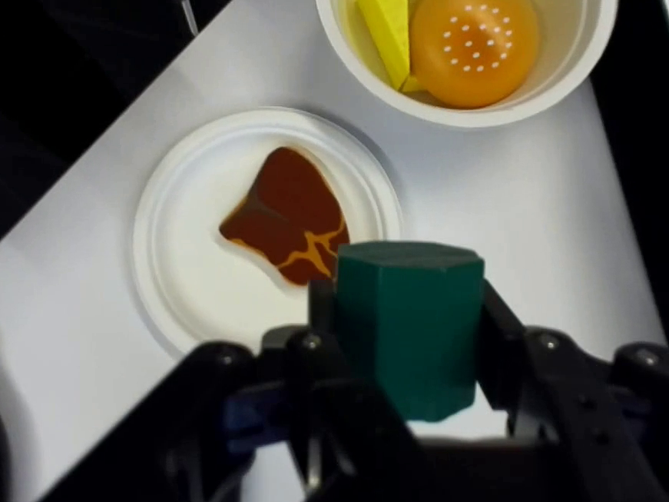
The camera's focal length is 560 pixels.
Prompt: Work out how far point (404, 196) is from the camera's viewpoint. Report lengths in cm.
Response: 33.6 cm.

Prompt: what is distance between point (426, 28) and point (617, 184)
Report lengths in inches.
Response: 5.9 in.

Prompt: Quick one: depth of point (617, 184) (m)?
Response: 0.352 m.

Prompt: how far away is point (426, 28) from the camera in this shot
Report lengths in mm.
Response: 309 mm.

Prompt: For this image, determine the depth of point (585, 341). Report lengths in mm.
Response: 339 mm.

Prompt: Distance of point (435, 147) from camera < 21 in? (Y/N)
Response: Y.

